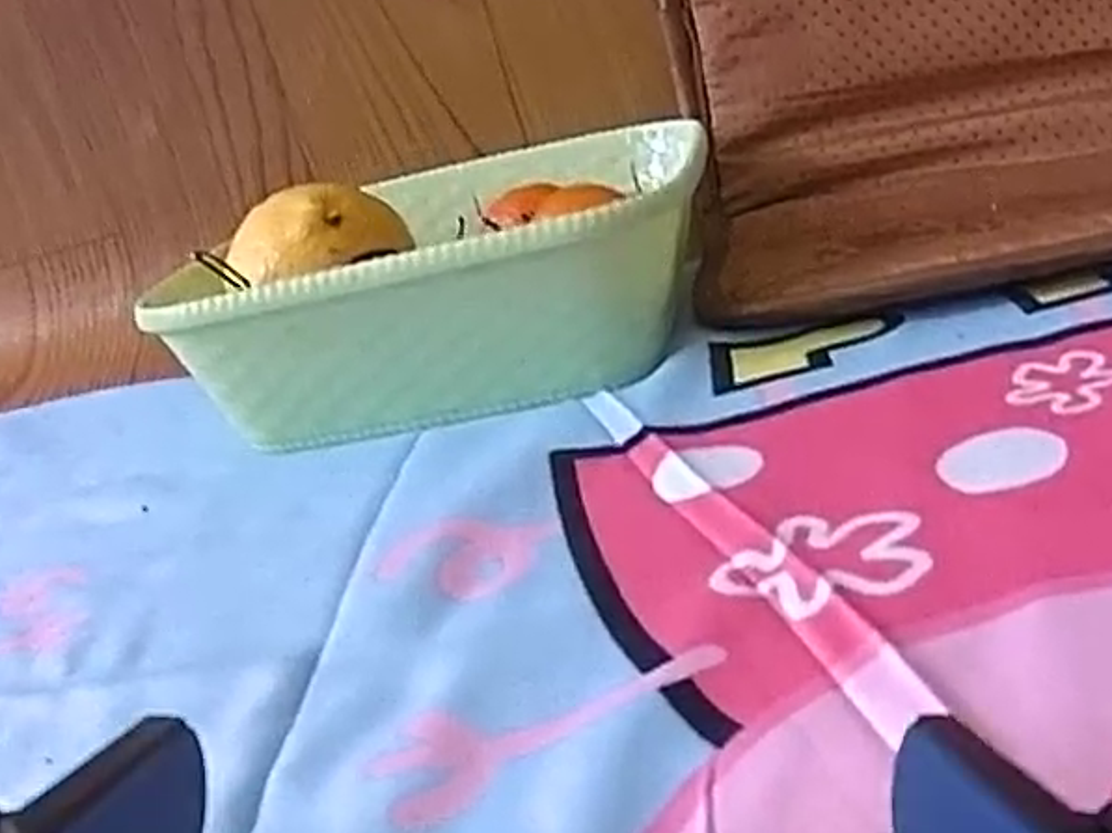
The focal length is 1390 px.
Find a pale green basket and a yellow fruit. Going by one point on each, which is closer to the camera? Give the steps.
Pale green basket: at (477, 321), depth ≈ 38.2 cm
Yellow fruit: at (311, 228), depth ≈ 43.4 cm
Compare the depths: 38.2 < 43.4
Answer: pale green basket
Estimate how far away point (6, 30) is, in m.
0.528
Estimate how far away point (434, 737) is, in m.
0.248
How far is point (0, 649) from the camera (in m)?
0.331
